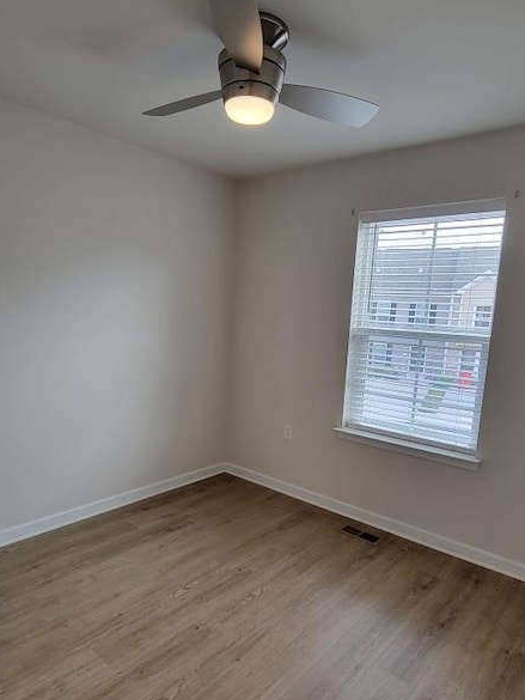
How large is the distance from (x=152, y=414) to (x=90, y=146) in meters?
1.85

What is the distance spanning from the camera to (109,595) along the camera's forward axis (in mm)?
2257

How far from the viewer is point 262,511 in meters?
3.37

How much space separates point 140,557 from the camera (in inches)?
104

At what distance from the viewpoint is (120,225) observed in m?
3.15

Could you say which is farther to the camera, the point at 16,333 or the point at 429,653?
the point at 16,333

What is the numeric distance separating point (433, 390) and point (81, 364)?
228cm

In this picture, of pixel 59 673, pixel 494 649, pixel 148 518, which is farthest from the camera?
pixel 148 518

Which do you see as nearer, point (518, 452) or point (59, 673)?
point (59, 673)

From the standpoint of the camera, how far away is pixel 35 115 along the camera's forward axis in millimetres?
2673

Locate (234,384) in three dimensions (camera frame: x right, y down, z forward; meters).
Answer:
(-0.25, 0.32, 4.10)

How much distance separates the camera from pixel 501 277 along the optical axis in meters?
2.71

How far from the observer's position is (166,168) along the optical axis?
342cm

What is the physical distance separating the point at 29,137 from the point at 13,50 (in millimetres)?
666

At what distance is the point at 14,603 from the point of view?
84.4 inches

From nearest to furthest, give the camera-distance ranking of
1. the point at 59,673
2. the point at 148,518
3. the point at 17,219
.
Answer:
1. the point at 59,673
2. the point at 17,219
3. the point at 148,518

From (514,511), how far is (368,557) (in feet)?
2.87

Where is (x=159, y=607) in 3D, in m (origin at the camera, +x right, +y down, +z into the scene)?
(-0.51, 1.27, 2.19)

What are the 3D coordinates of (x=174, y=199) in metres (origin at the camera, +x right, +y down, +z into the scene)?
(-0.66, -1.10, 3.49)

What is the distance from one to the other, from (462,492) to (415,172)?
1999 millimetres

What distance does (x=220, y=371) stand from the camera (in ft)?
13.3

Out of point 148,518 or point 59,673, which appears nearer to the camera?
point 59,673

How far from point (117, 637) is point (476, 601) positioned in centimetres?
183
